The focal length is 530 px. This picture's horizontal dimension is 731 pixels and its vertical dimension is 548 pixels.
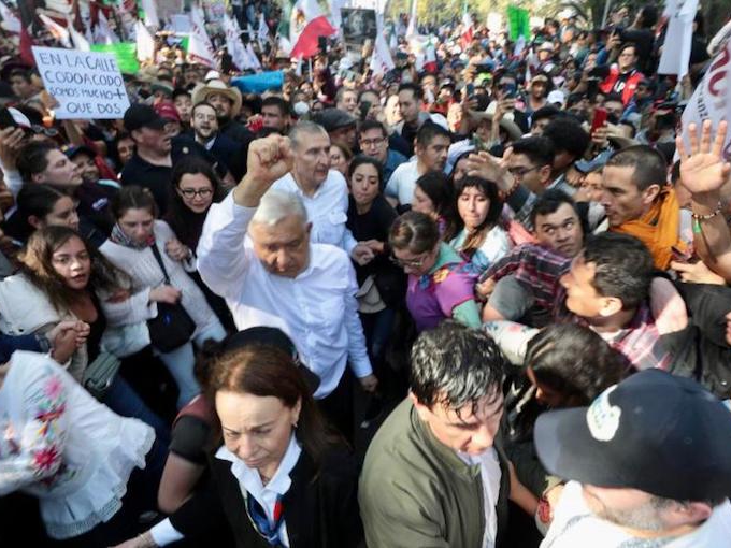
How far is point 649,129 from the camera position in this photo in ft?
19.0

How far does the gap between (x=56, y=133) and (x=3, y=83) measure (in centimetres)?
219

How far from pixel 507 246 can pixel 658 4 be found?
53.7 ft

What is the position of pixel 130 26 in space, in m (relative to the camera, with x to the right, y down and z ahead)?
(-7.70, -8.12, 17.28)

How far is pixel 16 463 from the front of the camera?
184 centimetres

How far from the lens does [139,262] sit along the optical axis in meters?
2.93

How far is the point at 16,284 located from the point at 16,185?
167 centimetres

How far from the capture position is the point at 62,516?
2095 millimetres

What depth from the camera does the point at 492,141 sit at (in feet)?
18.7

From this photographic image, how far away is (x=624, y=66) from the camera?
878cm

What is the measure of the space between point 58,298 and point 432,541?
1974mm

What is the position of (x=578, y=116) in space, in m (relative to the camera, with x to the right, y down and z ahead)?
(2.73, -2.01, 6.77)

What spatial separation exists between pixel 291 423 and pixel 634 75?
8809 mm

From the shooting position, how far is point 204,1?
22.0m

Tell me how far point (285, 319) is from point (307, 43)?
7.37 meters

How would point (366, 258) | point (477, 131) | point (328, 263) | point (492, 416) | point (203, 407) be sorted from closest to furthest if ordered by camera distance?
point (492, 416) < point (203, 407) < point (328, 263) < point (366, 258) < point (477, 131)

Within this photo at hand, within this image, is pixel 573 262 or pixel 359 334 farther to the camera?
pixel 359 334

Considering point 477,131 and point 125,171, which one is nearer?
point 125,171

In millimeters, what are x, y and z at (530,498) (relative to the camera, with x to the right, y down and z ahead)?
(606, 824, 1944)

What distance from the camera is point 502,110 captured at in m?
5.41

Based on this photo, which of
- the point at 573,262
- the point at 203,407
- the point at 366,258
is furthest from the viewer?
the point at 366,258

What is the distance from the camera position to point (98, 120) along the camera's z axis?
6580 mm

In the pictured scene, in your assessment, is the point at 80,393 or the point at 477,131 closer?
the point at 80,393
